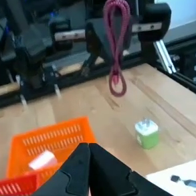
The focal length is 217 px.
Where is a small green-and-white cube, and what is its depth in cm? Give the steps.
Location: (146, 133)
Opposite edges: (144, 119), (151, 147)
Size in the image = √((151 − 144)² + (147 − 119)²) = 29 px
Physical size ≈ 5.3 cm
Distance from the camera = focal length × physical size / size in the image = 217 × 5.3 / 29 = 39.7 cm
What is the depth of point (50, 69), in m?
0.747
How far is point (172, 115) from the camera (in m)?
0.450
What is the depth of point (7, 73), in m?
0.960
